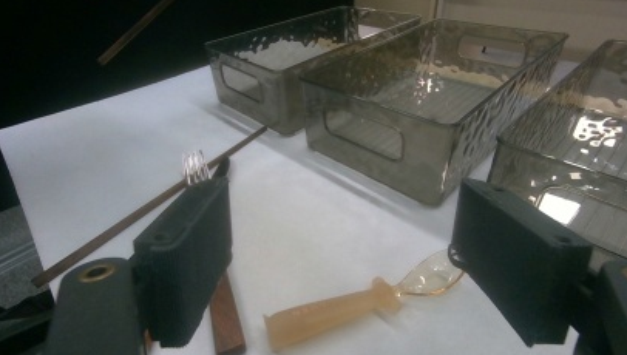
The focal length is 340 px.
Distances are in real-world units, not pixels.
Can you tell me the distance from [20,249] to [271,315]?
4.511 ft

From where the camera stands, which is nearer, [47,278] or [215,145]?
[47,278]

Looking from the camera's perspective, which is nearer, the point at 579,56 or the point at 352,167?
the point at 352,167

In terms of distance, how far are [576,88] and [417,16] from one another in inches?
9.03

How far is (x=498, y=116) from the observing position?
0.285 metres

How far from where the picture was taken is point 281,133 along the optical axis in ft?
1.235

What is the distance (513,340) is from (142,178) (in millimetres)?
328

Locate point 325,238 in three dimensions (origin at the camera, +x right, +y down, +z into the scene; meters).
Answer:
(0.009, 0.046, 0.254)

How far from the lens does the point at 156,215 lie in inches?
11.29

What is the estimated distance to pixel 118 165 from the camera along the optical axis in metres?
0.352

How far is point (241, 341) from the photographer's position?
0.184 m

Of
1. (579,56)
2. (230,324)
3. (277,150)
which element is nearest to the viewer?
(230,324)

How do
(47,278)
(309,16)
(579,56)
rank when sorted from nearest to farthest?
(47,278)
(309,16)
(579,56)

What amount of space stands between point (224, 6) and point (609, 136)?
0.948 metres

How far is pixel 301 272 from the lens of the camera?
0.756ft

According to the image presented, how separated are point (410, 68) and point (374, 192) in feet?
0.794

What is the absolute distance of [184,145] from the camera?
37.6 cm

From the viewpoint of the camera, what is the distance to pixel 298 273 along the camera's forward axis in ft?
0.754

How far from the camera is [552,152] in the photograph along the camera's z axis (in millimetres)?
318

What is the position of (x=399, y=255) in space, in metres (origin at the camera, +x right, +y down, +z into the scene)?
(0.060, 0.055, 0.236)

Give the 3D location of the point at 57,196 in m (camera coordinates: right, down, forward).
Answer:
(-0.243, 0.018, 0.315)

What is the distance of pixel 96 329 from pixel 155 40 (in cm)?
98.1

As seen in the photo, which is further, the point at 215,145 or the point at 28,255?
the point at 28,255
